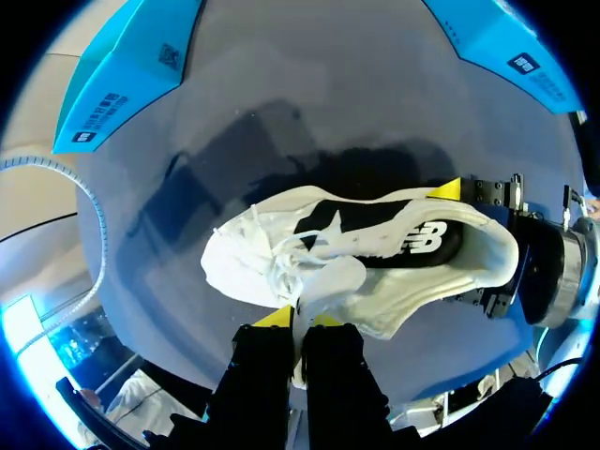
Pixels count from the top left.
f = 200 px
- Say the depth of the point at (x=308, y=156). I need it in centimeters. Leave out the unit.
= 19.7
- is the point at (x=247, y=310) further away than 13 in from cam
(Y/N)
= N
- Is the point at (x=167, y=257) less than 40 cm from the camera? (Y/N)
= Y
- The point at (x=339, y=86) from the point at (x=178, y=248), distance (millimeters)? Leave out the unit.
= 301
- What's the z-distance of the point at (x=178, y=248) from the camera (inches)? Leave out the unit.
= 10.0
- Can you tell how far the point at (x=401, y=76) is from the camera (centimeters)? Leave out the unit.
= 15.5
